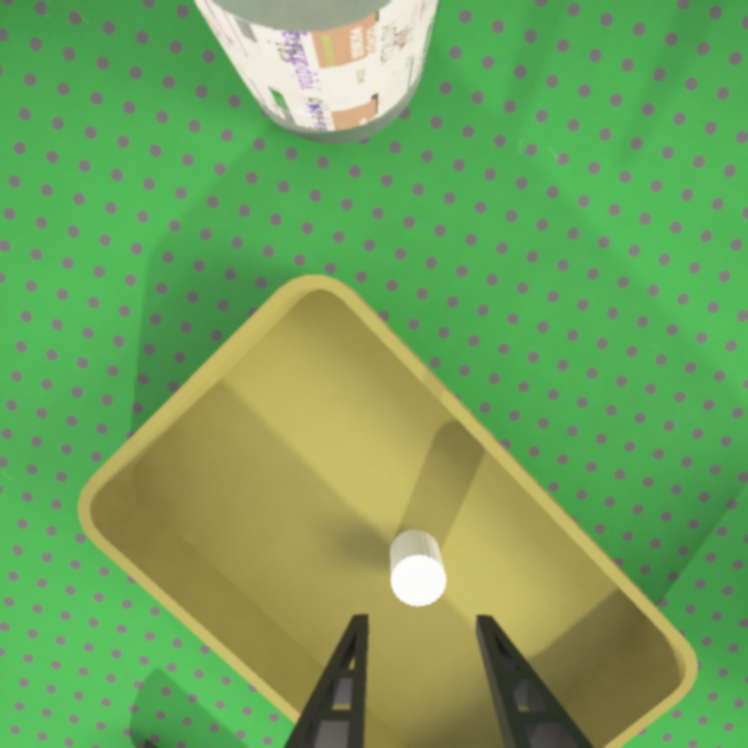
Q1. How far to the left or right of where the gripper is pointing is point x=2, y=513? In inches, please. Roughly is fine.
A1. left by 6

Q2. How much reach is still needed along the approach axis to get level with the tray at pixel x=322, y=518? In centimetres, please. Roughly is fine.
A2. 5

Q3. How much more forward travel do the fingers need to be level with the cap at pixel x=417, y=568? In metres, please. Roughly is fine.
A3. 0.03

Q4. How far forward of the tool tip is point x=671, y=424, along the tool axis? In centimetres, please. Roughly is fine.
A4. 5

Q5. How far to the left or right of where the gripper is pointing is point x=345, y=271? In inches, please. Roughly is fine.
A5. left by 1

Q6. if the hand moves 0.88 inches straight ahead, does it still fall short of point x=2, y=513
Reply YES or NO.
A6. YES

